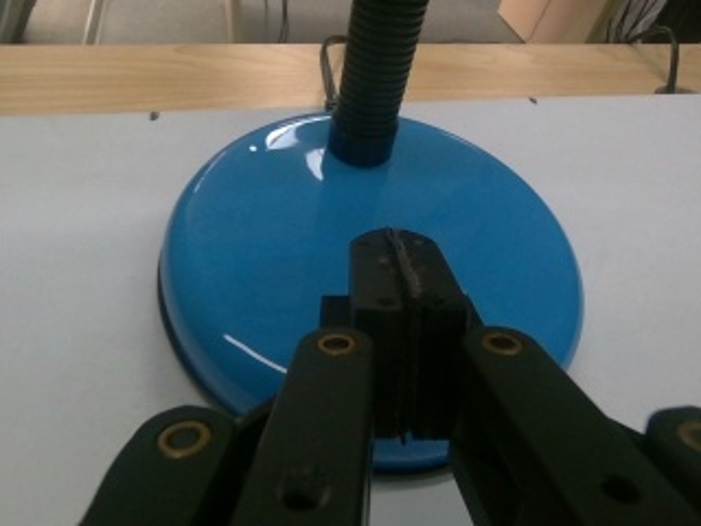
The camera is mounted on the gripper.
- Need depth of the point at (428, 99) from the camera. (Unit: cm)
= 29.2
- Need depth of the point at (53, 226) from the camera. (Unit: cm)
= 16.8
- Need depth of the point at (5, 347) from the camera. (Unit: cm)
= 13.8
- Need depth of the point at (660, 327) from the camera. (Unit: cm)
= 17.7
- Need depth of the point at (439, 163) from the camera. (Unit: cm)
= 17.9
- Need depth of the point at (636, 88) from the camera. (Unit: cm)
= 33.1
